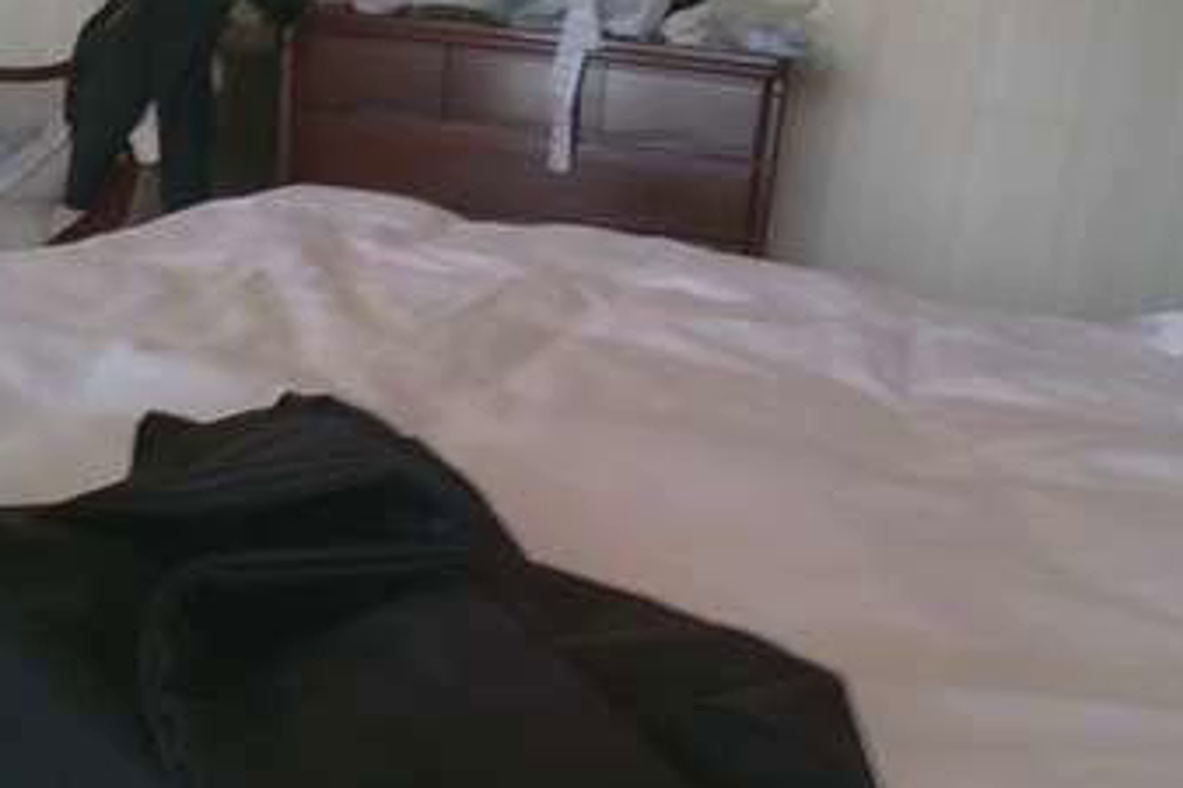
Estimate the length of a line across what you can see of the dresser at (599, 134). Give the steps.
Real span ~ 112.8 cm
Edge pixels: (289, 95), (775, 157)
Apparent span = sqrt((775 - 289)**2 + (157 - 95)**2) = 490 px
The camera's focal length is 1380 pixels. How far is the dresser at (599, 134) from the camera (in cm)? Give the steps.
Distance from the camera = focal length * real span / apparent span = 1380 * 112.8 / 490 = 317.7 cm
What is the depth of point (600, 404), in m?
0.853
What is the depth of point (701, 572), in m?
0.610
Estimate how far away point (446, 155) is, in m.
3.117
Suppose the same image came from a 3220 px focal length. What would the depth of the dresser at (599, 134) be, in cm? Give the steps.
Distance from the camera = focal length * real span / apparent span = 3220 * 112.8 / 490 = 741.3 cm
